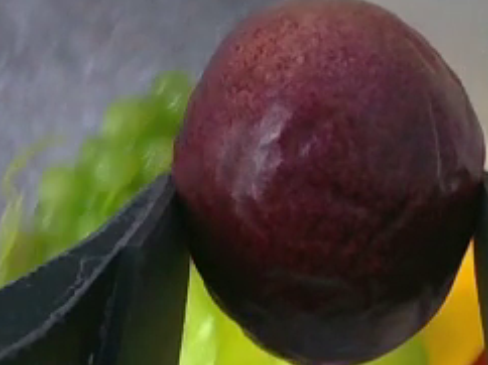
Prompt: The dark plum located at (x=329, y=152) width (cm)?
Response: about 5.4 centimetres

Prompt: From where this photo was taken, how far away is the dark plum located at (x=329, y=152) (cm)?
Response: about 12.2 centimetres

